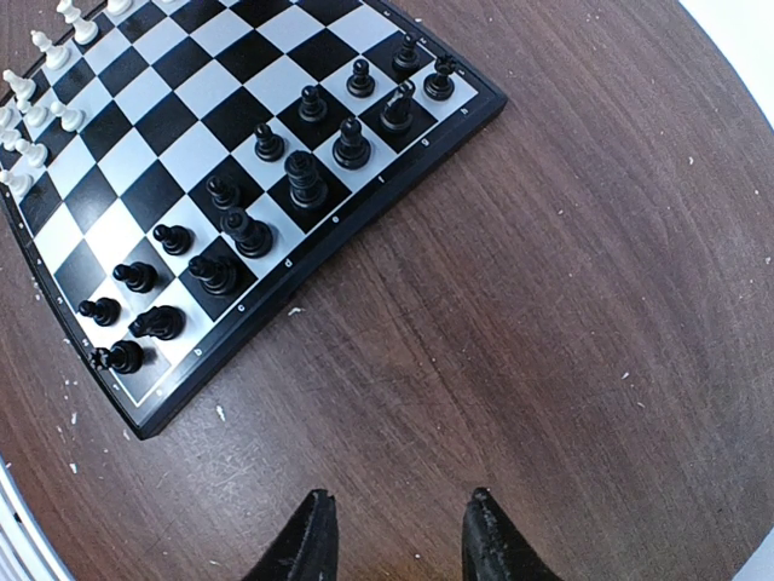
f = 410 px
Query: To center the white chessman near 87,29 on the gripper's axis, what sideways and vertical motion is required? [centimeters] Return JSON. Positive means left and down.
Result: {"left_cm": 22.0, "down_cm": -17.7}
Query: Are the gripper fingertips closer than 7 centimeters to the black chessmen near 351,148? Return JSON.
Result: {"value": false}
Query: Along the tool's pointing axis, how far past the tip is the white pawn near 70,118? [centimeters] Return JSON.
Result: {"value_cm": 15.3}
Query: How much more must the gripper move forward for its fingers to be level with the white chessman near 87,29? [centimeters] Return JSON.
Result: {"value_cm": 18.9}
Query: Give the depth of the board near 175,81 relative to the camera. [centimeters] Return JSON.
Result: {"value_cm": 20.2}
